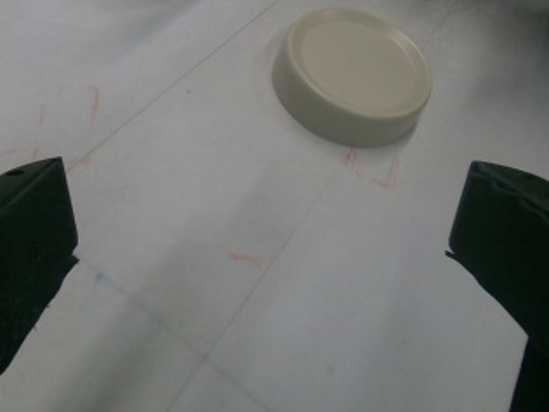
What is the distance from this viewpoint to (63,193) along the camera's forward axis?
0.246ft

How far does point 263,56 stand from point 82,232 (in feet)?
0.45

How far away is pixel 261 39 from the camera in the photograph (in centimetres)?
21.9

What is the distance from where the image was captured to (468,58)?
260 millimetres

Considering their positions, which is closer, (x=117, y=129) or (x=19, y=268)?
(x=19, y=268)

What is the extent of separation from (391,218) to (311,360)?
3.06 inches

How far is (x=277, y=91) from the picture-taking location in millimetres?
200

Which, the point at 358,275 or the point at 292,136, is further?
the point at 292,136

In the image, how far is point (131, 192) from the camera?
15.6cm

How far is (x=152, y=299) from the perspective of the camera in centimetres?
13.8

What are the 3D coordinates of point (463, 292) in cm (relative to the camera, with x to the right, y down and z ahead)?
(8.3, 3.9, 17.5)

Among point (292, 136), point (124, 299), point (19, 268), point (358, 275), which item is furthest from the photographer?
point (292, 136)

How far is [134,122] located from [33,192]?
11.3cm

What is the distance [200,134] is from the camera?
0.18 m

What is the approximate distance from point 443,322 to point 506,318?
0.105 feet

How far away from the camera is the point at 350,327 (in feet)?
0.50

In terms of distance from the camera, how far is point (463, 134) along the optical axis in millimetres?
224

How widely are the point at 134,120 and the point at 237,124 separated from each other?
0.05 metres

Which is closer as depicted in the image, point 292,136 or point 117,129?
point 117,129

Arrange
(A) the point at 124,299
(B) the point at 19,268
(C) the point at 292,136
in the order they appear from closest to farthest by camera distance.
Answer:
(B) the point at 19,268
(A) the point at 124,299
(C) the point at 292,136

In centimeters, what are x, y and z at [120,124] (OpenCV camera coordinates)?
(-7.2, -3.8, 16.9)

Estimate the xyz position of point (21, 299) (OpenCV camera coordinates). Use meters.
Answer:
(-0.046, 0.017, 0.065)

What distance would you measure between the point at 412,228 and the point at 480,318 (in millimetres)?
47
